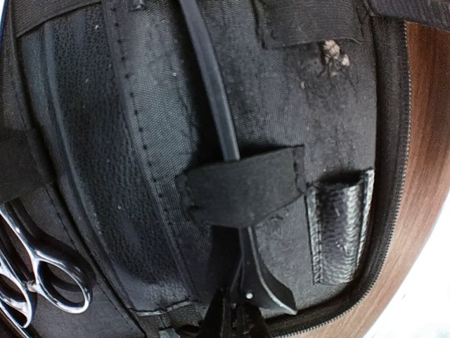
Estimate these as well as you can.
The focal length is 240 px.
real distance the scissors near [44, 283] to the dark strap near [233, 193] ... 8.6cm
the dark strap near [233, 193] estimated length ... 3.8cm
the dark strap near [233, 193] real width ... 1.8cm
